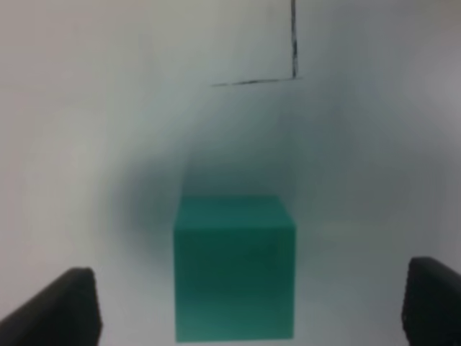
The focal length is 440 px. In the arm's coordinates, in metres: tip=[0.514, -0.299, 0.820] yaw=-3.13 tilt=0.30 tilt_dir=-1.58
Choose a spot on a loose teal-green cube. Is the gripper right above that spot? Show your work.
Loose teal-green cube: at (233, 267)
Going straight down, the gripper lands at: (237, 262)
Offset right in the picture: about -0.001 m
Offset up in the picture: about -0.001 m
Picture right, in the arm's axes = (cos(yaw), sin(yaw)) = (cos(-3.13), sin(-3.13)) = (-1.000, -0.012)
Picture up, in the arm's axes = (-sin(yaw), cos(yaw)) = (0.012, -1.000)
Move = offset right * picture right + offset up * picture up = -0.001 * (-1.000, -0.012) + (-0.001) * (0.012, -1.000) = (0.001, 0.001) m
Goal = tip + move = (0.514, -0.299) + (0.001, 0.001) = (0.515, -0.298) m
Length of the move = sqrt(0.001^2 + 0.001^2) = 0.001 m
Lined up (within 0.02 m)? 0.001 < 0.02, so yes
